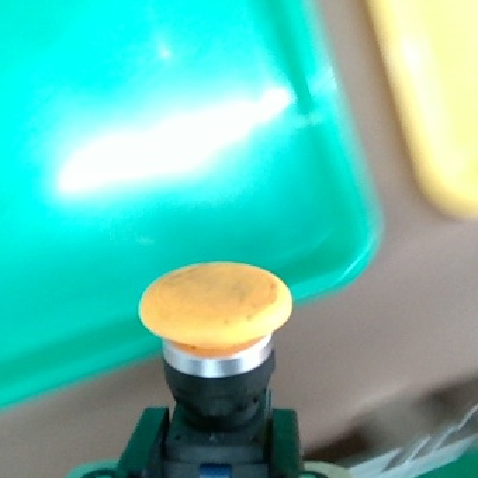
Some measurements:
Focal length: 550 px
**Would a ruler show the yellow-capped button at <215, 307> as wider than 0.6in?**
yes

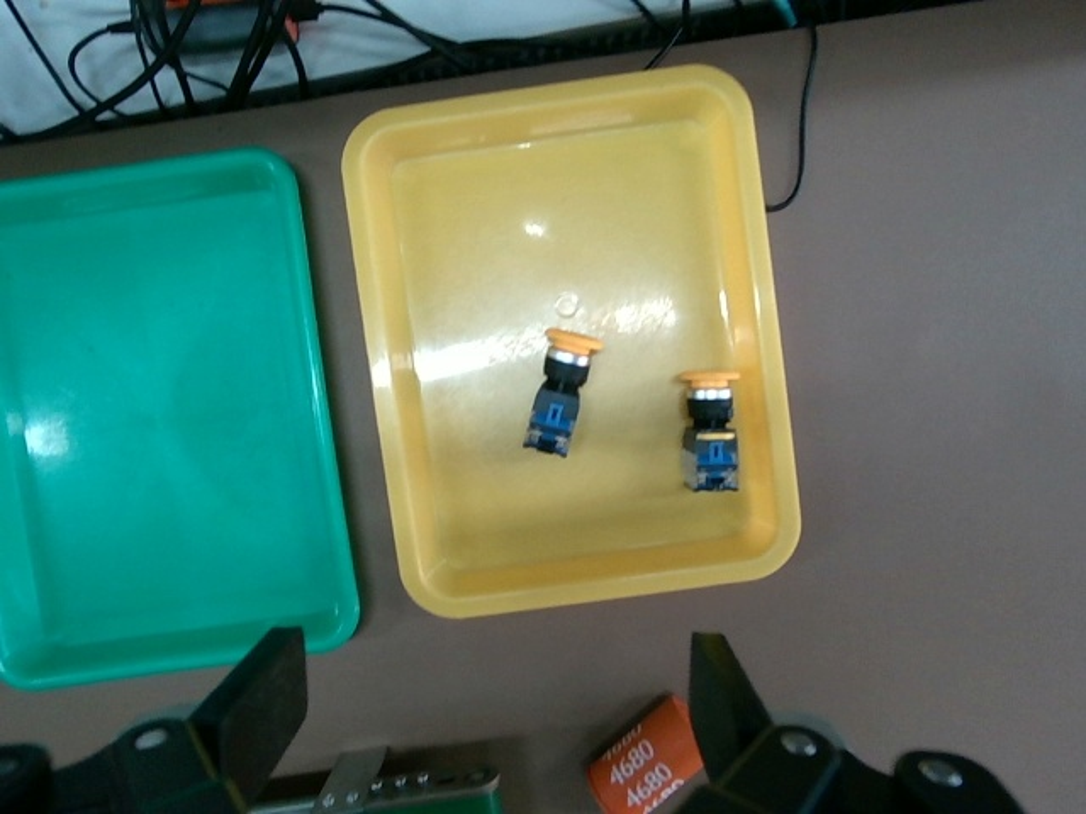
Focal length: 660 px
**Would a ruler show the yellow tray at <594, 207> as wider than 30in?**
no

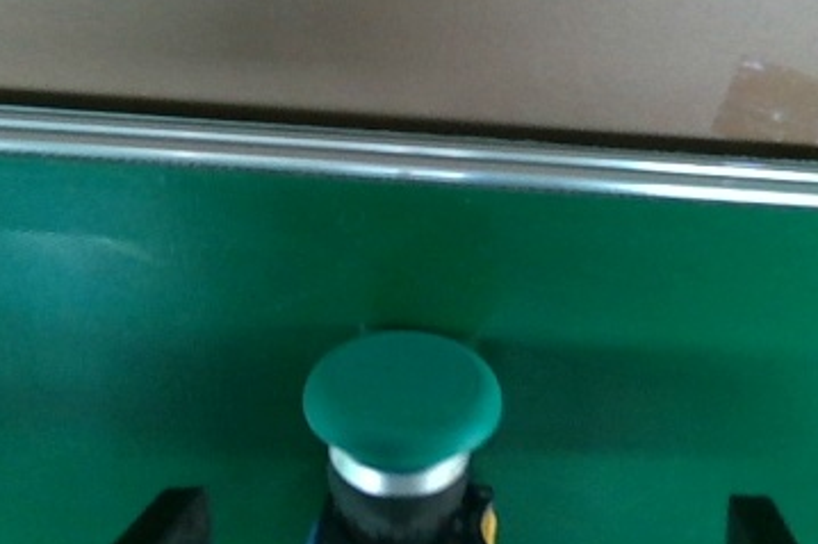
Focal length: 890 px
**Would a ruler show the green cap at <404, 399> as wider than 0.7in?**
yes

